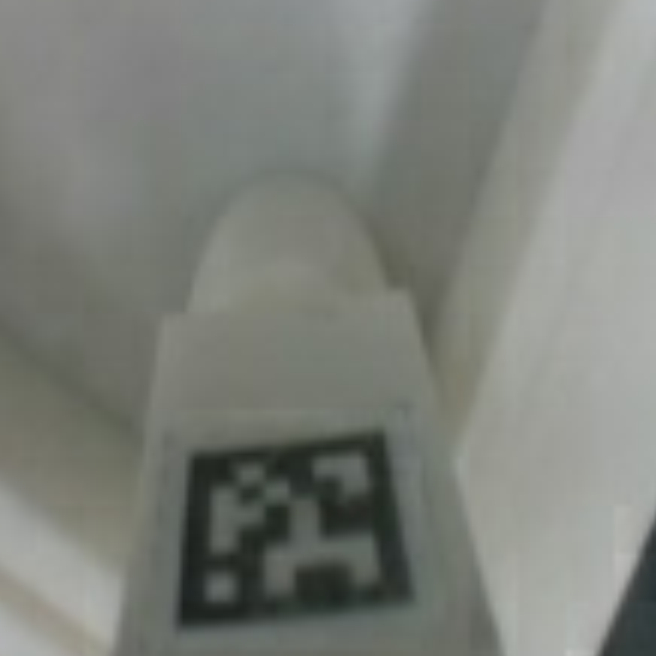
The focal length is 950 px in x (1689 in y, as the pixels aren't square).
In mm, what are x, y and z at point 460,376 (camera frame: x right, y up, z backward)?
(18, -4, -129)

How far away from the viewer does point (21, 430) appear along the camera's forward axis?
5.01 inches

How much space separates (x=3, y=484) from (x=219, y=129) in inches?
1.62

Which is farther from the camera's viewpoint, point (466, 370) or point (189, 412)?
point (466, 370)

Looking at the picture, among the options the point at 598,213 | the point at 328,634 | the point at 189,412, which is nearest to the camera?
the point at 328,634

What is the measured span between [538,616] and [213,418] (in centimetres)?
5.3

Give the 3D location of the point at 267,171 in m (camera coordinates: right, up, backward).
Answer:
(-0.009, 0.013, -0.138)

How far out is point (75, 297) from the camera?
0.14 meters

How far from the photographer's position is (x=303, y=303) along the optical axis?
113 millimetres

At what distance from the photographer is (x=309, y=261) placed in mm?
121

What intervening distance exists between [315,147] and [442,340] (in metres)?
0.02

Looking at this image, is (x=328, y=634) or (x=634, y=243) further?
(x=634, y=243)

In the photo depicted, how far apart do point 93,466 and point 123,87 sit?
0.03 metres

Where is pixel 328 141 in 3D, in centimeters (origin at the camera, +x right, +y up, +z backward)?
(0.0, 1.5, -13.9)

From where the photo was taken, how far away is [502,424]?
12.3 centimetres

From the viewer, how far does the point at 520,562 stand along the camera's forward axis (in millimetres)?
126

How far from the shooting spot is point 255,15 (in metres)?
0.14

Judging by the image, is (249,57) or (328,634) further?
(249,57)

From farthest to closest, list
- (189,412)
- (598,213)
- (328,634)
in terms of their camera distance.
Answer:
(598,213) → (189,412) → (328,634)

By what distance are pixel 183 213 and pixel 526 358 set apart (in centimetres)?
5.0

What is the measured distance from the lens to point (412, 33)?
0.14 m

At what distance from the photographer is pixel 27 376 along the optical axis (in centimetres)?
13.5
